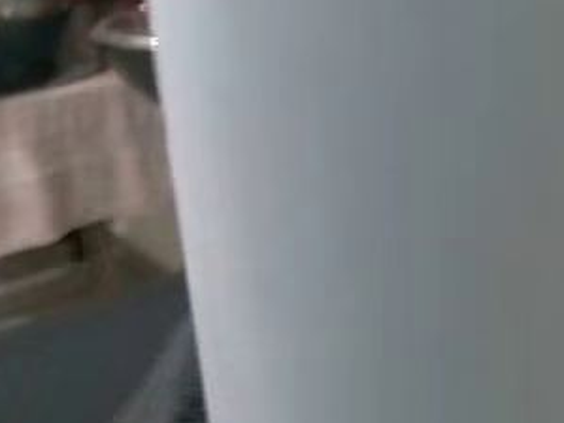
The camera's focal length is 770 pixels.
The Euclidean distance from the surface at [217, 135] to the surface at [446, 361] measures 23 mm.
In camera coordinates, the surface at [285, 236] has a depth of 53 mm.
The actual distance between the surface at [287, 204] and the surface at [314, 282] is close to 6 mm.
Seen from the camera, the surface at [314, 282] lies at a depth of 54 mm.
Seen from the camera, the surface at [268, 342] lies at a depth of 58 mm.
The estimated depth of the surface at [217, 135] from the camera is 55 mm.
